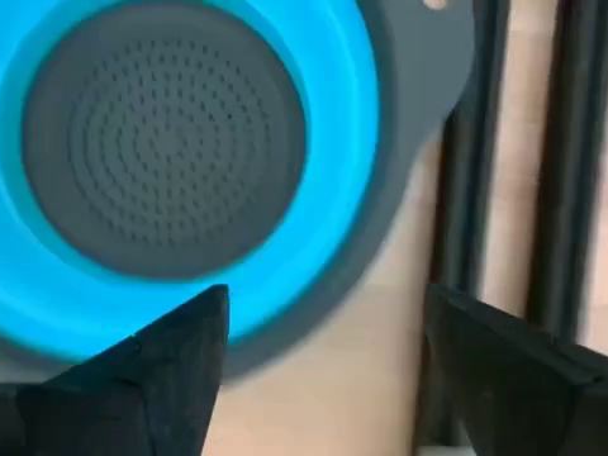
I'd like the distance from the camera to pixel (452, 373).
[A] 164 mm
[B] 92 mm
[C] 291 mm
B
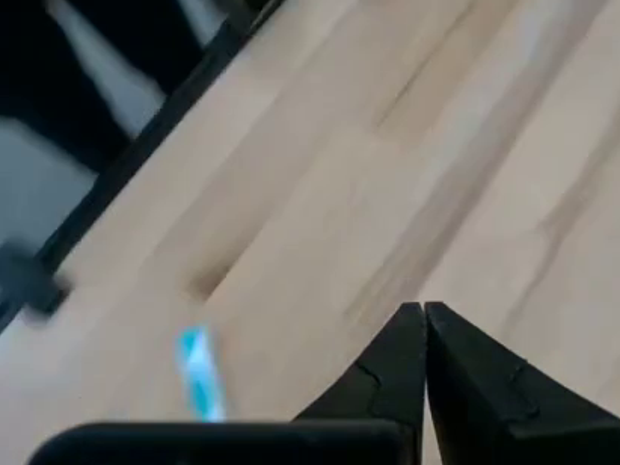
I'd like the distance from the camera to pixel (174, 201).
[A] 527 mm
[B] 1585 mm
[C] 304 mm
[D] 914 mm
C
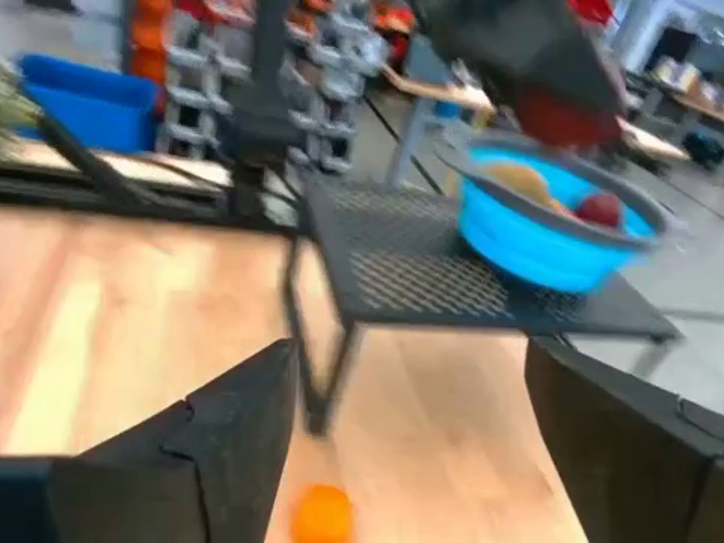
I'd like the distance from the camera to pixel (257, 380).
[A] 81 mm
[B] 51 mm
A
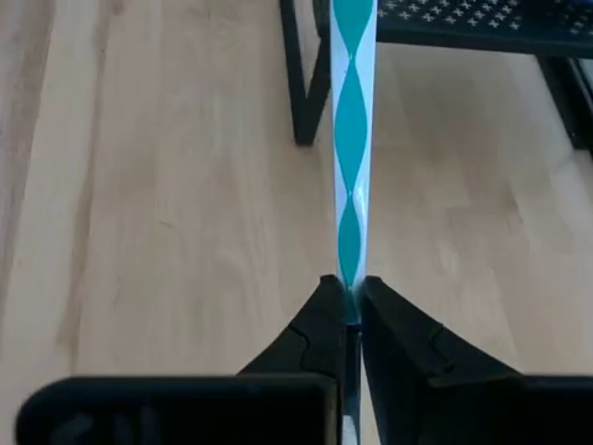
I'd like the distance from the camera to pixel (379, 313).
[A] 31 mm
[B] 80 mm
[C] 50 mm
B
